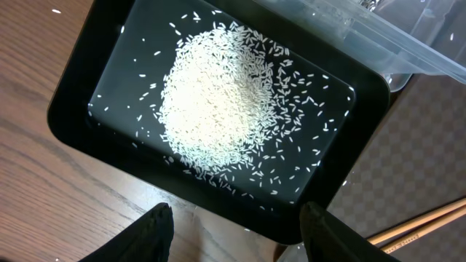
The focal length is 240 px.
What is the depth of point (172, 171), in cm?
25.6
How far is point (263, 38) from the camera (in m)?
0.24
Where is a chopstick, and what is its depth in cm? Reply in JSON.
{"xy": [427, 230], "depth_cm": 28.8}
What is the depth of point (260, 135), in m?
0.26
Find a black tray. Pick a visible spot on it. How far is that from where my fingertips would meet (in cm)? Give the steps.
Where the fingertips would meet: pixel (232, 215), depth ≈ 9.5 cm
Black tray: pixel (104, 139), depth ≈ 24.7 cm
Ahead = object depth - fingertip depth = 24.7 - 9.5 = 15.2 cm
Right of the fingertips ≈ -13.6 cm
Down from the fingertips ≈ -2.6 cm
Straight-line distance = √(ahead² + right² + down²) = √(15.2² + (-13.6)² + (-2.6)²) = 20.6 cm
